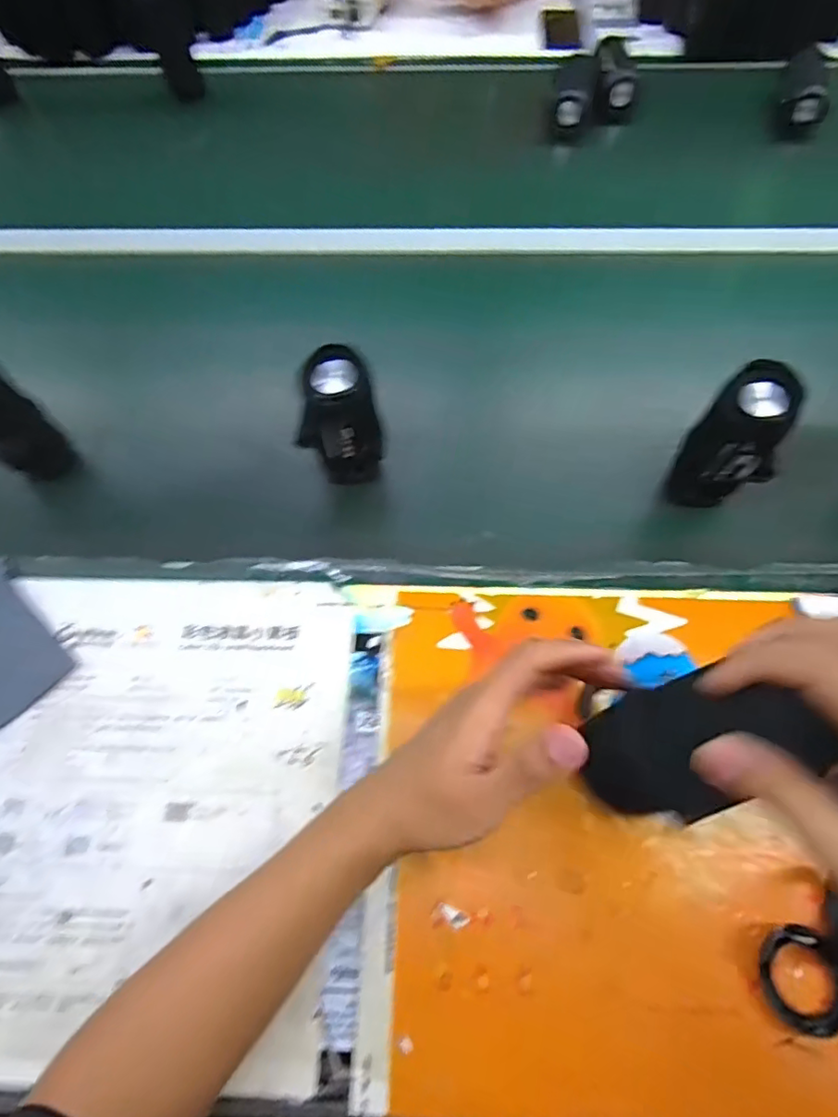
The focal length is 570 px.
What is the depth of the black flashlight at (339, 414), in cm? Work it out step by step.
Edge pixels: (341, 344), (341, 485)
Actual size ≈ 13.6 cm
Apparent size = 485 - 344 = 141 px
Distance = focal length * actual size / apparent size = 570 * 13.6 / 141 = 55.0 cm
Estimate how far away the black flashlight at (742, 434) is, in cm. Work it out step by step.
Edge pixels: (788, 366), (681, 507)
Actual size ≈ 16.4 cm
Apparent size = sqrt((788 - 681)^2 + (507 - 366)^2) = 177 px
Distance = focal length * actual size / apparent size = 570 * 16.4 / 177 = 52.8 cm
